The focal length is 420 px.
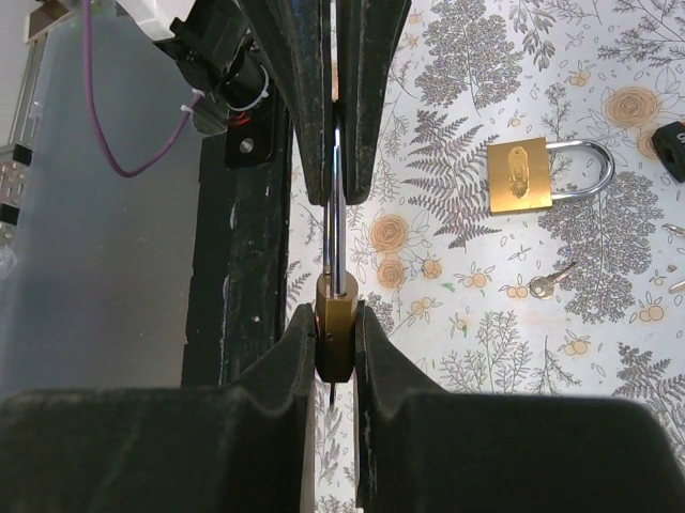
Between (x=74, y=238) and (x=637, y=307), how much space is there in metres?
0.690

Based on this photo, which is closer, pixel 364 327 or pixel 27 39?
pixel 364 327

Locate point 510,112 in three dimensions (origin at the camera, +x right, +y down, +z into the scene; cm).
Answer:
(16.1, -14.3, 40.2)

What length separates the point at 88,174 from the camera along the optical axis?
0.636 m

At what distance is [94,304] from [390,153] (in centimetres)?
43.6

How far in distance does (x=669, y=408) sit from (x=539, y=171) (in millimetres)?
205

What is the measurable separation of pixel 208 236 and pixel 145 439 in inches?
19.75

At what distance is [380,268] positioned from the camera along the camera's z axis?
1.356 ft

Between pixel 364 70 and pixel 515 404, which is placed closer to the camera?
pixel 515 404

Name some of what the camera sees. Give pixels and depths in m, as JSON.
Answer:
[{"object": "small brass padlock", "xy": [334, 312], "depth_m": 0.119}]

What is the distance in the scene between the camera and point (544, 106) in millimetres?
390

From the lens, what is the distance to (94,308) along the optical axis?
55.9 cm

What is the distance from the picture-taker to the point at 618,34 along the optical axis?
38.0 centimetres

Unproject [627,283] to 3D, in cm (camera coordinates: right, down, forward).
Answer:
(22.5, 1.8, 32.9)

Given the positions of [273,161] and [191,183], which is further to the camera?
[191,183]

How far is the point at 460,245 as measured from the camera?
0.388 meters

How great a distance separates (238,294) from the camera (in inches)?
18.61

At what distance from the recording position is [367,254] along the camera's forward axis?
16.65 inches
